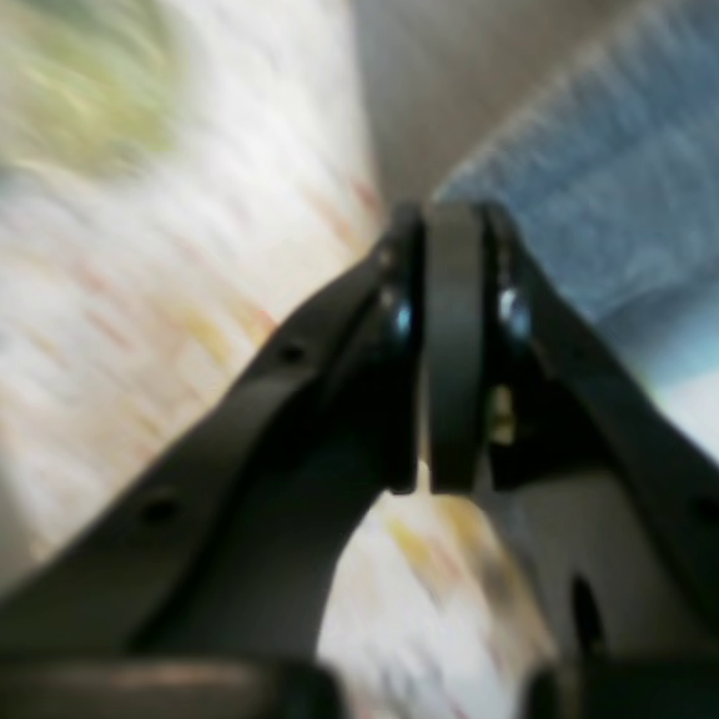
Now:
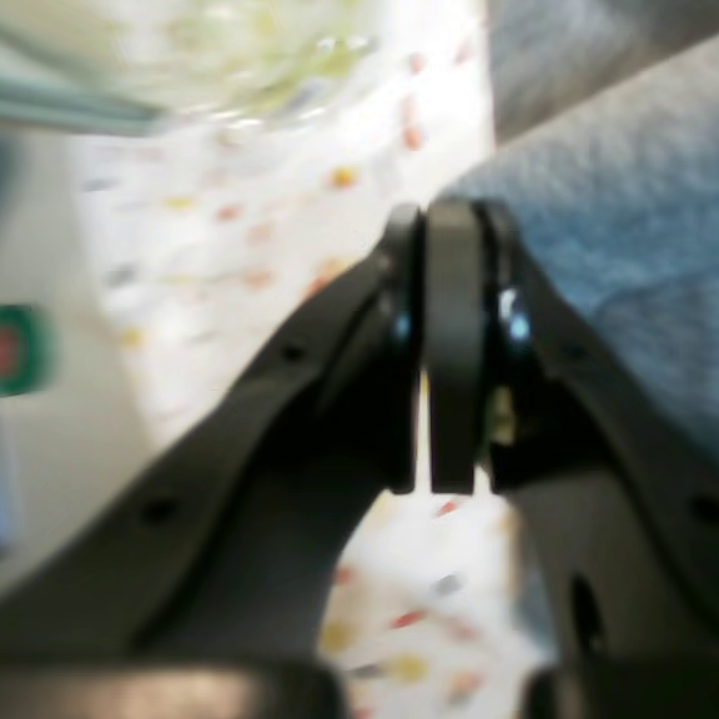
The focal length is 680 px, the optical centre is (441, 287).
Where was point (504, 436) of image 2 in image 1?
on the gripper
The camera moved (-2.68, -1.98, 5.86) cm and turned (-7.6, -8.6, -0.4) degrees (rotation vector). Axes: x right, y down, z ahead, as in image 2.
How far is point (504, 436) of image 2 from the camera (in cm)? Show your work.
Same point in image 1: it moves with the camera, so can't triangulate
Depth by eye ≈ 10.0 cm
